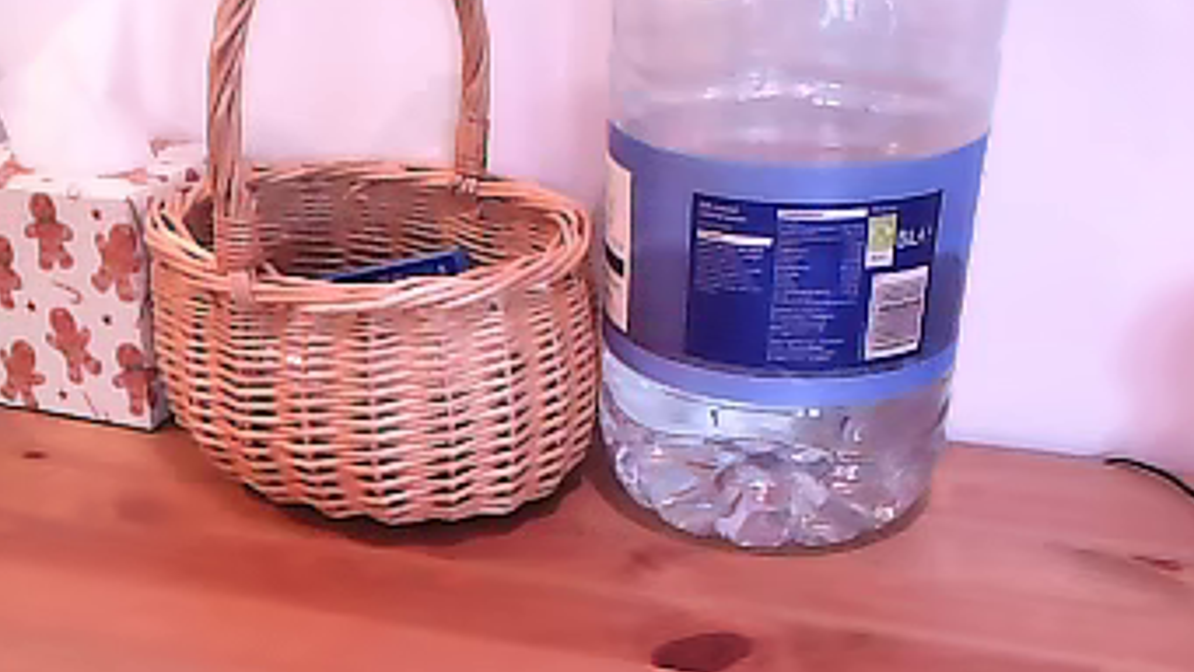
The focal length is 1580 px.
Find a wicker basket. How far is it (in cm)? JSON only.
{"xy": [372, 327], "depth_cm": 64.4}
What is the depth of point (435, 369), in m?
0.653
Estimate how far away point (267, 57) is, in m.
0.795
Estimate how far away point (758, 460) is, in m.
0.664
